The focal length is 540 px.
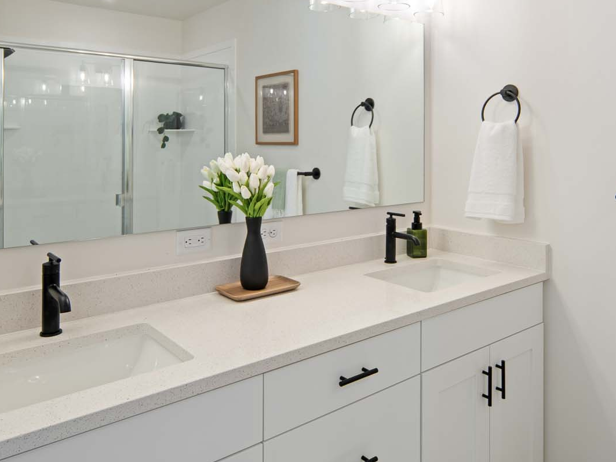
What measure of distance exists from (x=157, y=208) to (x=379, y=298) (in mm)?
736

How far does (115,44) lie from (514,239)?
5.23ft

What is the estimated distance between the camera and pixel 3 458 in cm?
92

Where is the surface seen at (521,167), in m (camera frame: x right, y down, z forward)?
(0.83, -0.25, 2.08)

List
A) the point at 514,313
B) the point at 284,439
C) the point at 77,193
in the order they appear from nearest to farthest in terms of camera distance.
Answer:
1. the point at 284,439
2. the point at 77,193
3. the point at 514,313

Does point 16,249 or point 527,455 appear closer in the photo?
point 16,249

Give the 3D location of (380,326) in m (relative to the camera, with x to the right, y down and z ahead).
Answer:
(0.20, 0.26, 1.45)

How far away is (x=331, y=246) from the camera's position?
212 centimetres

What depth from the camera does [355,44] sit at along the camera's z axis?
2.19 m

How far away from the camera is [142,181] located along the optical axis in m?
1.62

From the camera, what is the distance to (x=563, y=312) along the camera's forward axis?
2021 mm

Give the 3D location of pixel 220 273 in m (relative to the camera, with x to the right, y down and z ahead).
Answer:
(-0.28, 0.14, 1.79)

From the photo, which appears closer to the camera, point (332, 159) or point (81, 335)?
point (81, 335)

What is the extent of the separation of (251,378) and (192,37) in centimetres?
106

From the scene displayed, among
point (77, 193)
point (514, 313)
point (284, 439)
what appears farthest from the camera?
point (514, 313)

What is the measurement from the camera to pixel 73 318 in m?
1.51

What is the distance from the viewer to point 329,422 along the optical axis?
4.48 feet

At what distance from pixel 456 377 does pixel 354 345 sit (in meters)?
0.48

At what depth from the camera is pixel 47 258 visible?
149cm

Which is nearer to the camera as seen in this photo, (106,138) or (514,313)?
(106,138)

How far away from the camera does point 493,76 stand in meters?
2.17

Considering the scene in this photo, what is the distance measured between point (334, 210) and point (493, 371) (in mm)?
829

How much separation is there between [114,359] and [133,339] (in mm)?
67
